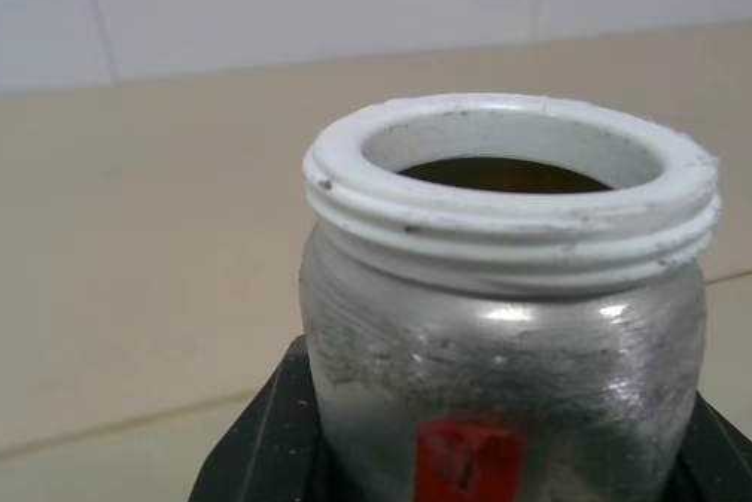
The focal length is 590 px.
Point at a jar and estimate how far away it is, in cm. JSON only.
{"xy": [545, 313], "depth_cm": 5.2}
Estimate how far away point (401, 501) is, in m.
0.060
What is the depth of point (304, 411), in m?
0.067
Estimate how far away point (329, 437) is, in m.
0.064
